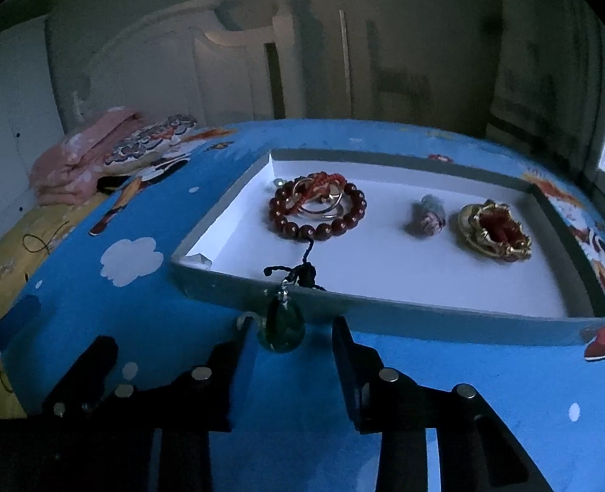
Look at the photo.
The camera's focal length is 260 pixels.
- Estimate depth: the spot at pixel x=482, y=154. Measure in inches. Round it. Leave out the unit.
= 13
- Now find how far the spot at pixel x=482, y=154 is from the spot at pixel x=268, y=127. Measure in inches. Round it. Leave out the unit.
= 14
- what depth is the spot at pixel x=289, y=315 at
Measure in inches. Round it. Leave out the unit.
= 5
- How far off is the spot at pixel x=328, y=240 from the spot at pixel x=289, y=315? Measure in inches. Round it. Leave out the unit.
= 3
